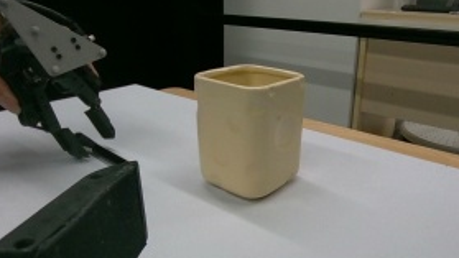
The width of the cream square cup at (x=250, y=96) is 97 mm.
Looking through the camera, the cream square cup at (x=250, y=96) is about 287 mm away.
